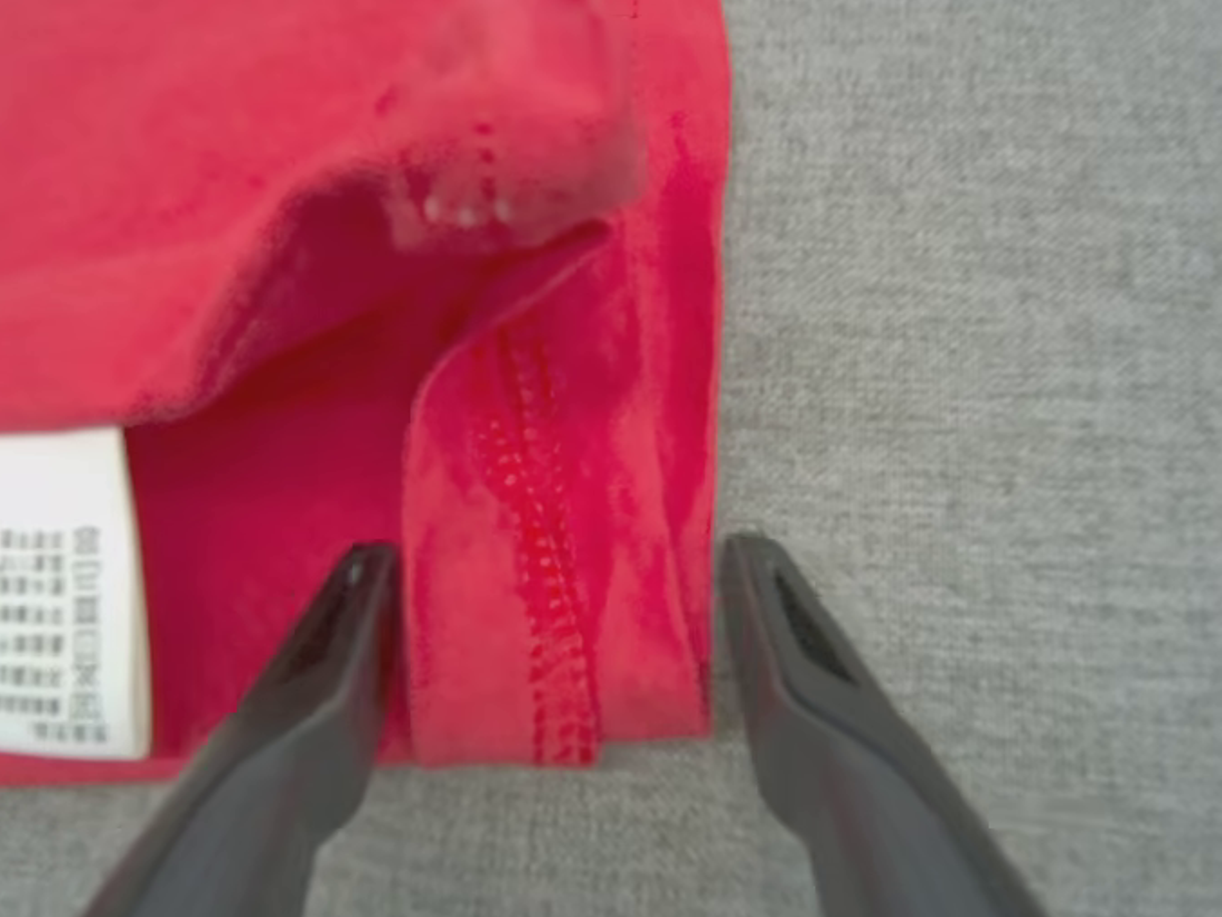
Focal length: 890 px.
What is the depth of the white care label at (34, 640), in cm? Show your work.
Physical size ≈ 3.2 cm
Endpoints: (34, 434), (34, 755)
Apparent size = 755 − 434 = 321 px
Depth = focal length × physical size / apparent size = 890 × 3.2 / 321 = 8.9 cm
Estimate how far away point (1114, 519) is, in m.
0.10
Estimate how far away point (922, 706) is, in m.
0.10
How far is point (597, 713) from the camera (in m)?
0.10
